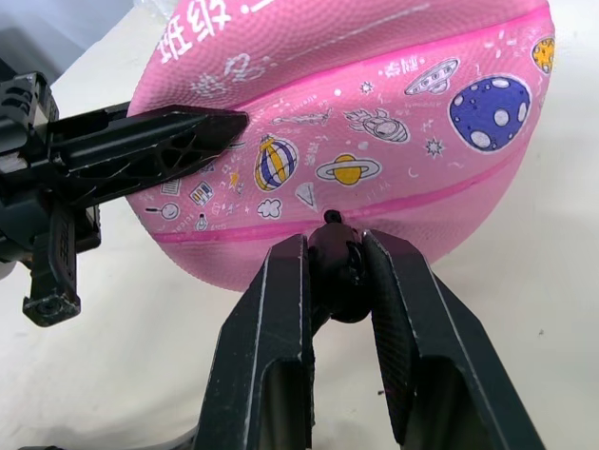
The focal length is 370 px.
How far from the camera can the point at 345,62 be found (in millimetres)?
119

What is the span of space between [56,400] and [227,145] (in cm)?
22.1

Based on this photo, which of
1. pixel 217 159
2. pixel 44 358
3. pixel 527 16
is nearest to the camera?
pixel 527 16

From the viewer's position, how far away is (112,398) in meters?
0.225

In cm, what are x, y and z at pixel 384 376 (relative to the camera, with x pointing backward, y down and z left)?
(-7.6, 3.1, -1.7)

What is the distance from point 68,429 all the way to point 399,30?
0.898ft

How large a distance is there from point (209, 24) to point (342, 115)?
0.050 metres

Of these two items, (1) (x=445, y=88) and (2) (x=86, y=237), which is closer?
(1) (x=445, y=88)

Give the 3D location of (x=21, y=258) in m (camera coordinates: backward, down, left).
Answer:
(-0.134, 0.012, 0.102)

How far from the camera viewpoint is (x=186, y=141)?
131 mm

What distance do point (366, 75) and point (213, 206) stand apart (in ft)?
0.241

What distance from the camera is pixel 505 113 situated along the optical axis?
11.3 cm

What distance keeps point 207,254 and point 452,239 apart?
0.310 feet

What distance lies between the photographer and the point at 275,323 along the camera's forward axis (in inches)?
2.54

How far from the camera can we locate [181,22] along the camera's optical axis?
0.118 meters

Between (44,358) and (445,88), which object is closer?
(445,88)

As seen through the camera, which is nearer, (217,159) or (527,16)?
(527,16)

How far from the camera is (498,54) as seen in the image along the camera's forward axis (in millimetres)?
109

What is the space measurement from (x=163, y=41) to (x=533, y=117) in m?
0.123

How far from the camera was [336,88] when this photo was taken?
0.396 ft

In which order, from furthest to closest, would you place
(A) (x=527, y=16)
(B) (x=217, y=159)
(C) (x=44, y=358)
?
(C) (x=44, y=358), (B) (x=217, y=159), (A) (x=527, y=16)

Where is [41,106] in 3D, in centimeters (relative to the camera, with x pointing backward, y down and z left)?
(-13.8, -4.5, 9.7)

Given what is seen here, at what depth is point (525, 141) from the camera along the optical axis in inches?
4.62
